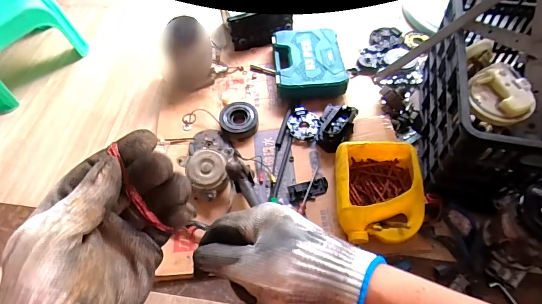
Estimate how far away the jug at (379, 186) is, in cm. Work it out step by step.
Endpoints: (383, 141), (384, 242)
True size ≈ 22.0 cm
Size in the image = √((384 - 383)² + (242 - 141)²) = 101 px
Focal length ≈ 350 px
Distance from the camera = focal length · true size / size in the image = 350 · 22.0 / 101 = 76.2 cm
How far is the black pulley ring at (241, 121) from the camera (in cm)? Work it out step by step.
Endpoints: (218, 120), (258, 120)
True size ≈ 10.7 cm
Size in the image = 258 - 218 = 40 px
Distance from the camera = focal length · true size / size in the image = 350 · 10.7 / 40 = 93.6 cm
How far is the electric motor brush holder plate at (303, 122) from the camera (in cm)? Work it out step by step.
Endpoints: (289, 116), (317, 133)
True size ≈ 8.7 cm
Size in the image = √((317 - 289)² + (133 - 116)²) = 33 px
Distance from the camera = focal length · true size / size in the image = 350 · 8.7 / 33 = 92.3 cm
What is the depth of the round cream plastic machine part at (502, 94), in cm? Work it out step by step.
Endpoints: (468, 99), (535, 99)
True size ≈ 12.3 cm
Size in the image = 535 - 468 = 67 px
Distance from the camera = focal length · true size / size in the image = 350 · 12.3 / 67 = 64.3 cm
